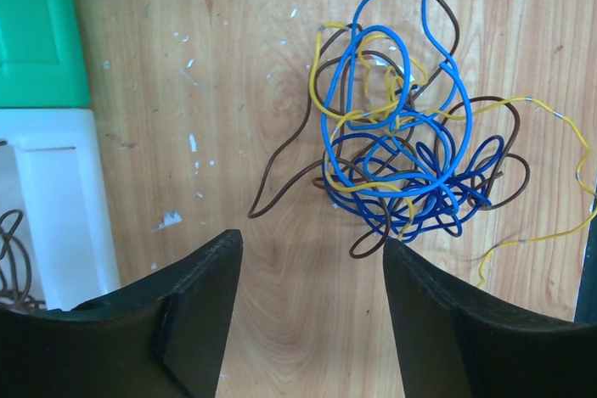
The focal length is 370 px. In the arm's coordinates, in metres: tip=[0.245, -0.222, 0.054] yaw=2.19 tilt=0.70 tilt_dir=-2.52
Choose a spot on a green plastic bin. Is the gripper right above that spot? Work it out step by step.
Green plastic bin: at (25, 35)
Going straight down, the gripper lands at: (313, 218)
Offset right in the image ~ -0.106 m
Offset up in the image ~ 0.078 m
Image right, in the arm's axes = (cos(yaw), sin(yaw)) = (cos(2.19), sin(2.19)) = (-0.580, 0.814)
Image up, in the arm's axes = (-sin(yaw), cos(yaw)) = (-0.814, -0.580)
Move = offset right * image right + offset up * image up = -0.106 * (-0.580, 0.814) + 0.078 * (-0.814, -0.580) = (-0.002, -0.132) m
New position = tip + move = (0.245, -0.222) + (-0.002, -0.132) = (0.243, -0.354) m
Length of the move = sqrt((-0.002)**2 + (-0.132)**2) = 0.132 m
Lined up (within 0.02 m)? 0.132 >= 0.02, so no
